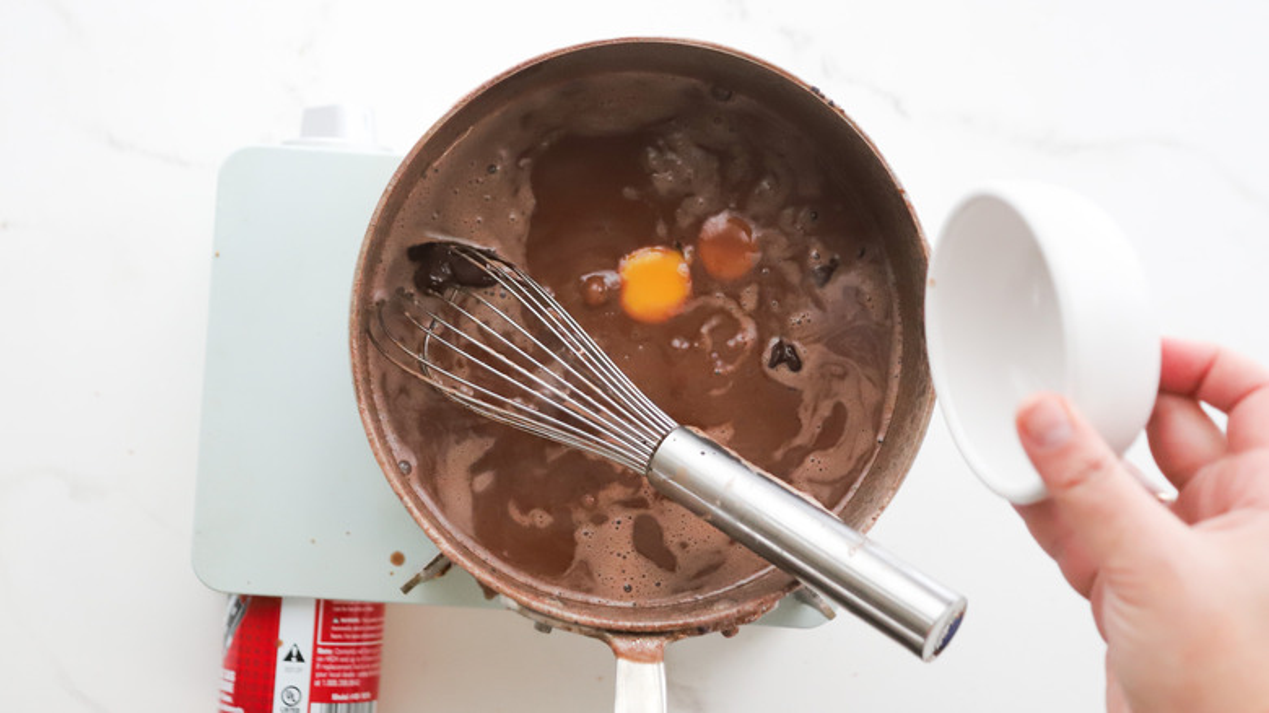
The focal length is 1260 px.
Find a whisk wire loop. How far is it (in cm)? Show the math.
Pixel: (519, 362)
Endpoints: (392, 297), (662, 437)
Size in the image = √((662 - 392)² + (437 - 297)²) = 304 px
Physical size ≈ 11.4 cm
Depth = focal length × physical size / size in the image = 1260 × 11.4 / 304 = 47.2 cm
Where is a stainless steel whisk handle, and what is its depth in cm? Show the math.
Pixel: (807, 542)
Endpoints: (658, 448), (954, 634)
Size in the image = √((954 - 658)² + (634 - 448)²) = 350 px
Physical size ≈ 10.9 cm
Depth = focal length × physical size / size in the image = 1260 × 10.9 / 350 = 39.2 cm
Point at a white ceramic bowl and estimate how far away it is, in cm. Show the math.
Pixel: (1037, 326)
Endpoints: (1033, 186), (1040, 498)
Size in the image = √((1040 - 1033)² + (498 - 186)²) = 312 px
Physical size ≈ 9.5 cm
Depth = focal length × physical size / size in the image = 1260 × 9.5 / 312 = 38.4 cm
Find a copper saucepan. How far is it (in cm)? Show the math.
Pixel: (596, 118)
Endpoints: (620, 708), (669, 39)
Size in the image = √((669 - 620)² + (708 - 39)²) = 671 px
Physical size ≈ 24.5 cm
Depth = focal length × physical size / size in the image = 1260 × 24.5 / 671 = 46.0 cm
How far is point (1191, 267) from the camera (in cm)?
55.3
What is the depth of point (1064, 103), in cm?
55.4
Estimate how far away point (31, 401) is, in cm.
53.9
